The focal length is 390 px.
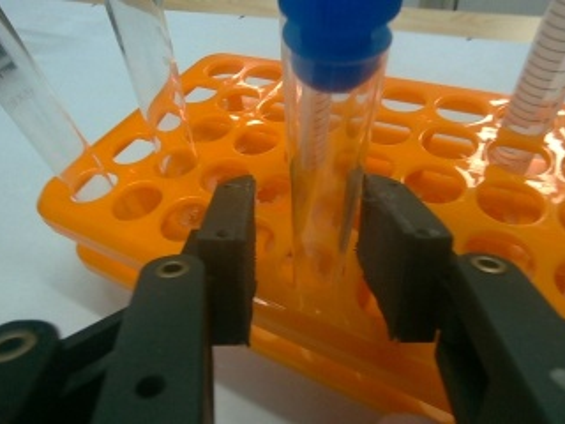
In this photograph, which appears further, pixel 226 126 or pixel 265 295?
pixel 226 126

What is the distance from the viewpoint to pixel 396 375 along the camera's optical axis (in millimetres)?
81

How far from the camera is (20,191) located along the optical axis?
22.2cm

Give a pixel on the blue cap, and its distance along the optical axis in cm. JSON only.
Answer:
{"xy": [339, 29], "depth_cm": 3.9}

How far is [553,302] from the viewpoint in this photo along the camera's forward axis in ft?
0.274

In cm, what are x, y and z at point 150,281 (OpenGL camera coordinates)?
(-2.3, -1.2, -6.8)

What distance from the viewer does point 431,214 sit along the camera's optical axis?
7.9cm

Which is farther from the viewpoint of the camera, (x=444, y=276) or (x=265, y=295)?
(x=265, y=295)

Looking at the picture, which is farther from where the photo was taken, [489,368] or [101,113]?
[101,113]

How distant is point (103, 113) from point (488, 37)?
318 millimetres

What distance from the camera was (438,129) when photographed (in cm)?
14.4

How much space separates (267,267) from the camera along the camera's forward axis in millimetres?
109

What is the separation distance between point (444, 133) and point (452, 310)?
93 millimetres

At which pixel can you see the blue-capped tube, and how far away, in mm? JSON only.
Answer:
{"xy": [327, 159], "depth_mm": 59}

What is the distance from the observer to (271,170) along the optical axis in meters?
0.137

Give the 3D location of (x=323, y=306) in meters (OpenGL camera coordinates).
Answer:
(0.011, -0.025, -0.101)

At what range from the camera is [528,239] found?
10.5 cm

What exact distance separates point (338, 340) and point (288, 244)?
31mm

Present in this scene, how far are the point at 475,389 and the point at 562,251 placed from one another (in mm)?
59
